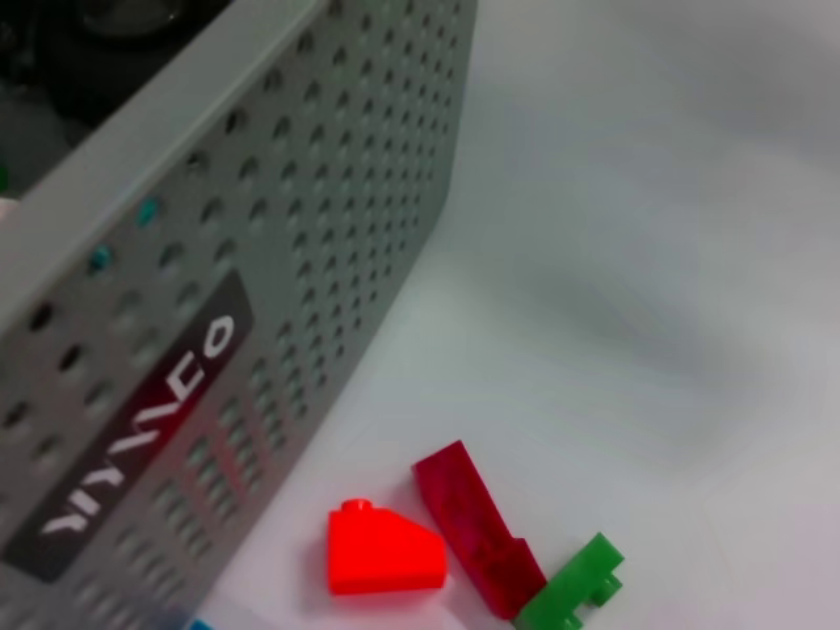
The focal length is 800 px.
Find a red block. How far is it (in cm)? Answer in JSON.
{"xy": [383, 551], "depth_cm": 21.4}
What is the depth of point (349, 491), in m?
0.235
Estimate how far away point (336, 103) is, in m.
0.152
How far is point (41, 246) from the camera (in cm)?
8.7
